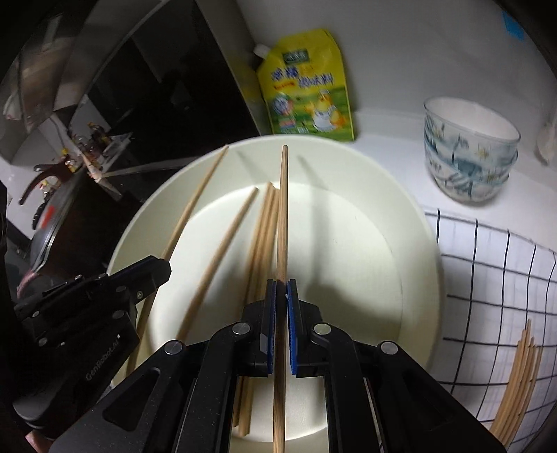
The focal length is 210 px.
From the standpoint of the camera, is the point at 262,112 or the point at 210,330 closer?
the point at 210,330

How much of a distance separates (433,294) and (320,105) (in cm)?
27.0

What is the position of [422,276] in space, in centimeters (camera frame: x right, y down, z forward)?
(8.9, 2.4, 11.0)

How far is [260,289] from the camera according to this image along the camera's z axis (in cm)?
17.5

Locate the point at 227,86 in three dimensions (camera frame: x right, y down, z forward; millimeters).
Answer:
(-69, -196, 223)

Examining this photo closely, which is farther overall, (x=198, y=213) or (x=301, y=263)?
(x=198, y=213)

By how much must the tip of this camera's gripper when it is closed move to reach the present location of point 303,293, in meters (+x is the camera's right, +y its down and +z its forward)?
(0.018, 0.008, 0.040)

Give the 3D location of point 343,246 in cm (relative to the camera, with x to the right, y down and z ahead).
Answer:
(5.5, 0.7, 17.9)

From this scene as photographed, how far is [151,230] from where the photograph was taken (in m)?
0.221

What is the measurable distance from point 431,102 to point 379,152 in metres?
0.112

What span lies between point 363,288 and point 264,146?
164 millimetres

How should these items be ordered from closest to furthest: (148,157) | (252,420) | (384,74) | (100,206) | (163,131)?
1. (252,420)
2. (384,74)
3. (100,206)
4. (163,131)
5. (148,157)

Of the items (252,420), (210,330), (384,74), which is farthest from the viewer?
(384,74)

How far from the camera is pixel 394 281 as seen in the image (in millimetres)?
150

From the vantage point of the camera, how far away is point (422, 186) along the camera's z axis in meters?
0.213

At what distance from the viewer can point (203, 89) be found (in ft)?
0.763

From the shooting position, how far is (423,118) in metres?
0.221

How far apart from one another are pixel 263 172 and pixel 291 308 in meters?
0.175

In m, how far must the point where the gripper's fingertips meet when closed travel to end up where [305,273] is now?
0.052

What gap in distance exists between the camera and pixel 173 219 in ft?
0.785

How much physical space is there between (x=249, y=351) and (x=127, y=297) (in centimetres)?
7.8

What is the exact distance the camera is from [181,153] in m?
0.379

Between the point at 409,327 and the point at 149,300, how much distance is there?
0.177 meters

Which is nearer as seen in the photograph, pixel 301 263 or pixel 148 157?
pixel 301 263

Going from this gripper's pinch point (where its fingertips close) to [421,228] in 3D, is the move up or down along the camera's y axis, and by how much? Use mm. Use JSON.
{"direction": "up", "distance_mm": 42}

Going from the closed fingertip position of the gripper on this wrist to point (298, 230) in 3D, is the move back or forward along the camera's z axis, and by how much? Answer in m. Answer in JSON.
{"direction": "forward", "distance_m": 0.072}

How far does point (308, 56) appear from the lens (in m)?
0.211
